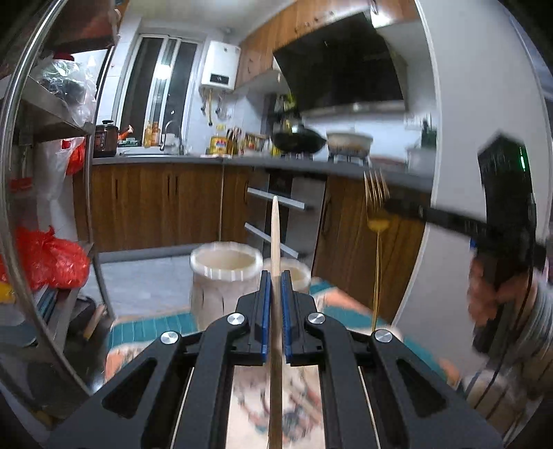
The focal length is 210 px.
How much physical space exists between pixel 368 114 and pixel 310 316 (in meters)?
1.410

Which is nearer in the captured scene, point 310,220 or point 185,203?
point 310,220

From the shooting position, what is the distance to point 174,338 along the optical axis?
0.212 feet

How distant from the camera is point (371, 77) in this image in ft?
2.912

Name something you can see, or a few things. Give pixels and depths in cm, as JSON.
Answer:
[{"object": "fork", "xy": [376, 193], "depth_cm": 19.5}, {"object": "pale wooden chopstick", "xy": [275, 235], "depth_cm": 15.2}]

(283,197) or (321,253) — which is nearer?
(321,253)

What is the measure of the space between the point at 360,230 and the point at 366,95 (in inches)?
35.91

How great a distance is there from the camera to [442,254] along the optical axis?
0.347 metres

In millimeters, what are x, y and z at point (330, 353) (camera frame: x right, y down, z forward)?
(19, 42, 60)

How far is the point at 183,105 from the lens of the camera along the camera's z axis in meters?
1.817

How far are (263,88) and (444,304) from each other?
6.866 ft

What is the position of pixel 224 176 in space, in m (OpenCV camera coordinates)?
(-0.382, -0.391, 1.598)

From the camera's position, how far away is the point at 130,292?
40.63 inches

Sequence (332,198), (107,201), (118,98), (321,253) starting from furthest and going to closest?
(118,98) → (107,201) → (321,253) → (332,198)

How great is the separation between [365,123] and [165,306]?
1.620m

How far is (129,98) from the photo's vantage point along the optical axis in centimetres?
146.0

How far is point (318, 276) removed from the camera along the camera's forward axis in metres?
0.835

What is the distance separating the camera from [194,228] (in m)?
1.609
